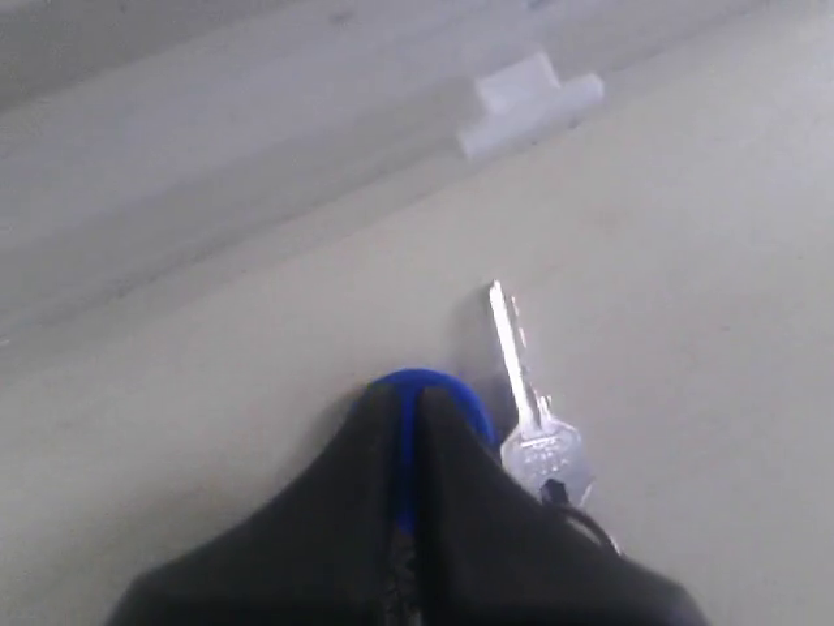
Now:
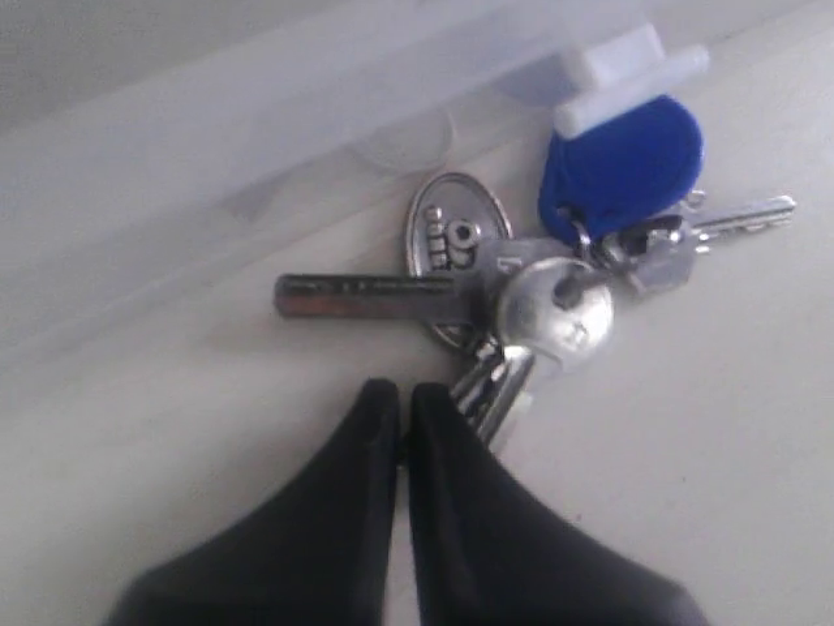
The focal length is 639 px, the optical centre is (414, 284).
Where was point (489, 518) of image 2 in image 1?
on the gripper
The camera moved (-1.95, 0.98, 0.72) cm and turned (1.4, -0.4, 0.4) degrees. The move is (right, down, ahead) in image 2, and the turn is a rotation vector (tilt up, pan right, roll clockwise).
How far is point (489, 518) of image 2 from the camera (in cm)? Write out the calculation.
In image 1: it moves with the camera, so can't triangulate
Depth by eye ~ 7.5 cm
